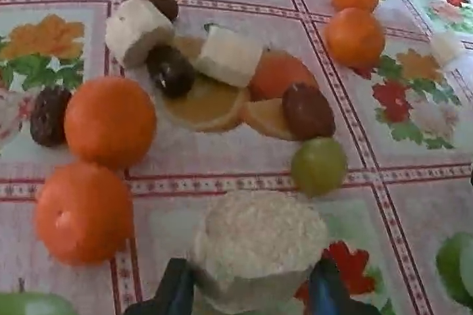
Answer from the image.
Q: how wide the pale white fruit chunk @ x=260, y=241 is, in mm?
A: 32 mm
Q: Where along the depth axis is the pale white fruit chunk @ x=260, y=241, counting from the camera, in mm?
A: 106 mm
